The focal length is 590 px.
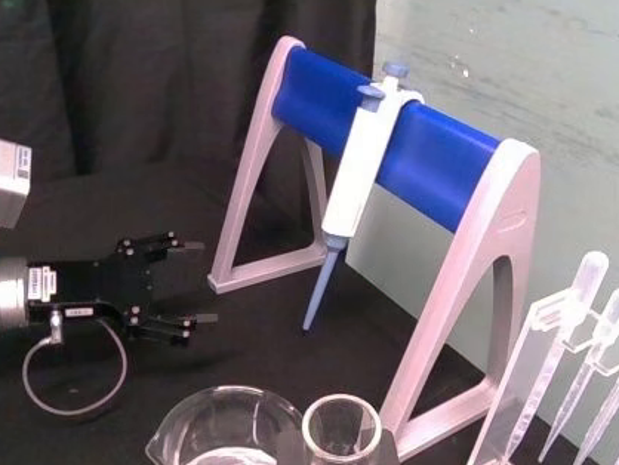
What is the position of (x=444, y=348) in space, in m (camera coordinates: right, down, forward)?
(0.145, 0.125, 0.623)

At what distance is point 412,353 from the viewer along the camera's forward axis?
43.9 cm

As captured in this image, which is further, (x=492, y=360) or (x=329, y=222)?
(x=492, y=360)

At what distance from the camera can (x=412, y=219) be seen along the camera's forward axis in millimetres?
1030

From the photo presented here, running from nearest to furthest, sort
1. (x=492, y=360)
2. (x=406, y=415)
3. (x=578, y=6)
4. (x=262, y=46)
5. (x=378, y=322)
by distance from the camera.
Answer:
(x=406, y=415)
(x=492, y=360)
(x=378, y=322)
(x=578, y=6)
(x=262, y=46)

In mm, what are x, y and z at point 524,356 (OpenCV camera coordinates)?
(147, 85, 398)

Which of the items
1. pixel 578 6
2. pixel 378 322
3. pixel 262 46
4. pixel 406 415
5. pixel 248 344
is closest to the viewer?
pixel 406 415

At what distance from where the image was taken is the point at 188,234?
2.502ft

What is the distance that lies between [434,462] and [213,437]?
204mm

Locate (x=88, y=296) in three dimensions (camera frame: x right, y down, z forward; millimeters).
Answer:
(-177, 51, 457)

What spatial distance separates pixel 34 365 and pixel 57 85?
16.39 inches

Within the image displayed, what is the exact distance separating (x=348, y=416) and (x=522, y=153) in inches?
10.75

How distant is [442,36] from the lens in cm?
88.9

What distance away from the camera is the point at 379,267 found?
113.3 cm

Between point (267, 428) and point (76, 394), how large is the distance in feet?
0.70

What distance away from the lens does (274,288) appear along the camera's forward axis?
2.231ft

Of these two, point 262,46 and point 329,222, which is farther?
point 262,46

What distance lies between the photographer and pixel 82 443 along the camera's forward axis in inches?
18.39

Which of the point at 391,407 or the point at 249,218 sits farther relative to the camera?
the point at 249,218

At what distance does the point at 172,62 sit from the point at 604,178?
0.61 meters

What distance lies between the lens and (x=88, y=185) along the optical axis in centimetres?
84.3

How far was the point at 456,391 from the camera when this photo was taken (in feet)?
1.87

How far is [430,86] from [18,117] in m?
0.60
